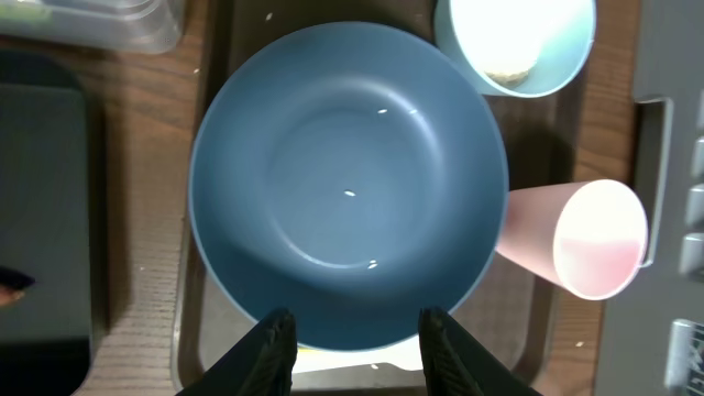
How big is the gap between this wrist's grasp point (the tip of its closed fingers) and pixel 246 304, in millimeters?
134

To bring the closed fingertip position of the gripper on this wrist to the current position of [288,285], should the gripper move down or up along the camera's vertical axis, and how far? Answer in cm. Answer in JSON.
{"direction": "down", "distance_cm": 2.6}

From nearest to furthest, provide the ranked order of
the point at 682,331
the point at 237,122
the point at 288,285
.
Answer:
the point at 237,122 < the point at 288,285 < the point at 682,331

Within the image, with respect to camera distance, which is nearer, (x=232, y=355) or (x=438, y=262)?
(x=232, y=355)

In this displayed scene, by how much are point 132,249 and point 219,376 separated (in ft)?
0.695

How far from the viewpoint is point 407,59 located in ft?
0.772

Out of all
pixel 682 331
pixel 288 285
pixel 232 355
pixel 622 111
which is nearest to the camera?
pixel 232 355

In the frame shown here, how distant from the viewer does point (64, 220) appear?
22.1cm

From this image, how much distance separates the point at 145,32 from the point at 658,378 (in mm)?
458

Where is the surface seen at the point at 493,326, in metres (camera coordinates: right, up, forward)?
(0.120, -0.110, 0.307)

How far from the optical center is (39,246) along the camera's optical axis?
21.8cm

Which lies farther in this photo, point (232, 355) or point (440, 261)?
point (440, 261)

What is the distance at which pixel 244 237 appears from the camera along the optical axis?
233 mm

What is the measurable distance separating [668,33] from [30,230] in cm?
51.0

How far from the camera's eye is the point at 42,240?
0.219m

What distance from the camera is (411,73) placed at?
0.798 feet

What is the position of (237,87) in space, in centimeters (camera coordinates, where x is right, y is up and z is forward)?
(-6.6, 6.3, 20.0)

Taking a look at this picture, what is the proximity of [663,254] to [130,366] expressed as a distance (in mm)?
424

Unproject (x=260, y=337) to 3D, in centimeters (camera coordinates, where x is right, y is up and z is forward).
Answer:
(-2.0, -2.9, 7.6)

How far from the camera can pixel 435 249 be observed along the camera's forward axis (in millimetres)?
270

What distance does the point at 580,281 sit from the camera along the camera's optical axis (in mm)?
233

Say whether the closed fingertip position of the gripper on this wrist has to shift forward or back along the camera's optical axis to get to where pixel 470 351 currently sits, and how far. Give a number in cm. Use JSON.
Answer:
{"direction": "back", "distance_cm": 2.6}

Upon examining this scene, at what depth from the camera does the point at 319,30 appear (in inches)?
8.26

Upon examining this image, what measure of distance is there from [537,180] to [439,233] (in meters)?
0.111

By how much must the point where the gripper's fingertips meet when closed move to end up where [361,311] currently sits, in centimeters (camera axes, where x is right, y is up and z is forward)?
(0.6, -4.6, 15.5)

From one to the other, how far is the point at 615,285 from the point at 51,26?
14.59 inches

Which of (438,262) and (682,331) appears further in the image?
(682,331)
